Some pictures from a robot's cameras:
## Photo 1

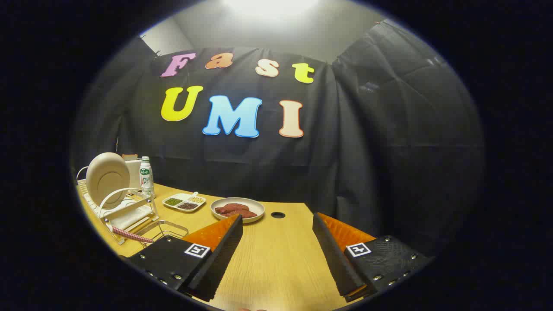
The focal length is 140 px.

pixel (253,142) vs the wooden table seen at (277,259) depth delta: 23.8 inches
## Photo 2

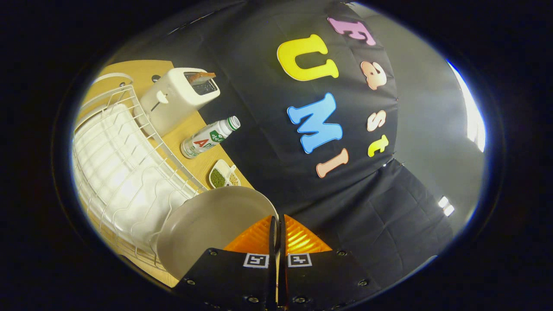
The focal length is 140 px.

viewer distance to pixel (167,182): 8.6 inches
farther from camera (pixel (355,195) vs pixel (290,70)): pixel (355,195)
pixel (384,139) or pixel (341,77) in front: pixel (341,77)
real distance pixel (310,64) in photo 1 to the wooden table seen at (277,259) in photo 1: 55.1 inches
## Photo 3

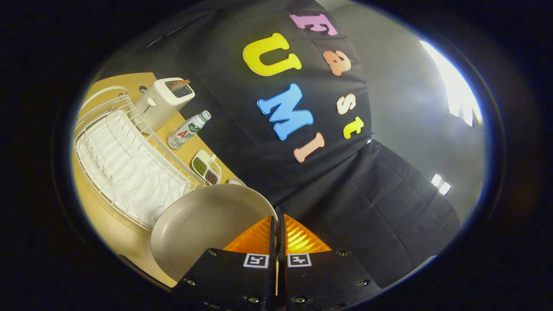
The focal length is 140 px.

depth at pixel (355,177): 42.5 inches
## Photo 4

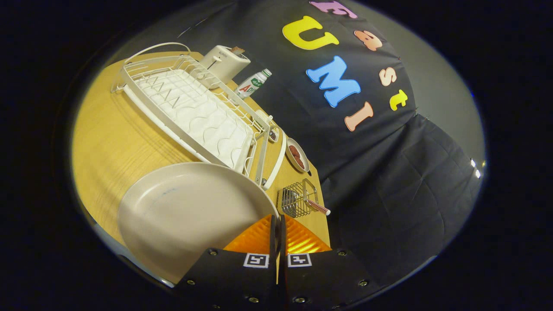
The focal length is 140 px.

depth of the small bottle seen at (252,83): 15.2 inches
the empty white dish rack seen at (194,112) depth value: 9.9 inches
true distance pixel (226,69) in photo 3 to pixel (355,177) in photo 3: 50.7 inches
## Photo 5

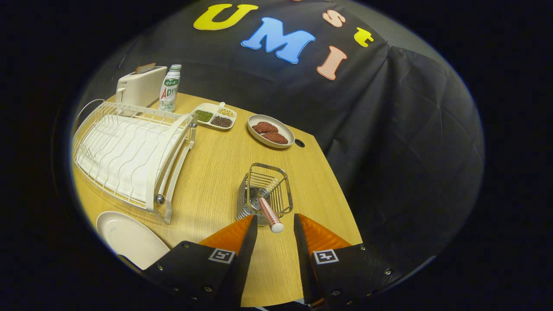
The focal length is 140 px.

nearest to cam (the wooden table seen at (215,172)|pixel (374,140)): the wooden table seen at (215,172)
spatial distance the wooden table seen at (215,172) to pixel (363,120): 37.9 inches
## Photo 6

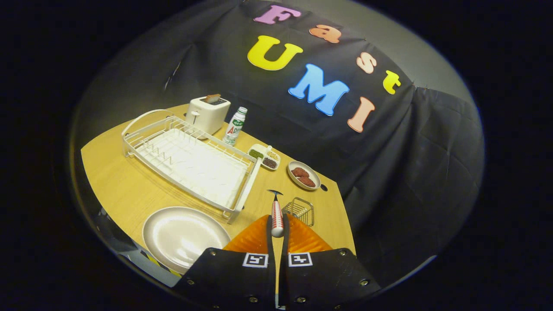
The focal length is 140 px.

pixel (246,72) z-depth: 28.2 inches
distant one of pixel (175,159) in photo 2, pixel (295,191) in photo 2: pixel (295,191) in photo 2
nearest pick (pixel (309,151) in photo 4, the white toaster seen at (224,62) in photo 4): the white toaster seen at (224,62) in photo 4
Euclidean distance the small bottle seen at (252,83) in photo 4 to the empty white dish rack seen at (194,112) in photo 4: 9.3 inches
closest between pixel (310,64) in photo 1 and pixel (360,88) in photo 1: pixel (360,88) in photo 1
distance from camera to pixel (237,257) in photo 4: 2.4 inches
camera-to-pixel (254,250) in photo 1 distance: 9.1 inches
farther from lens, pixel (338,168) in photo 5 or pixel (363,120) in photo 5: pixel (338,168) in photo 5
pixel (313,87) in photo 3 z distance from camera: 31.1 inches
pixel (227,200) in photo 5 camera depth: 9.6 inches
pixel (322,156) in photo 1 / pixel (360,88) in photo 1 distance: 22.3 inches
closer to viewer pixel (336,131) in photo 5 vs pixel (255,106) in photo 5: pixel (255,106) in photo 5
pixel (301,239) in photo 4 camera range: 3.6 inches
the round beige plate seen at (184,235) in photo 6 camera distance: 7.6 inches
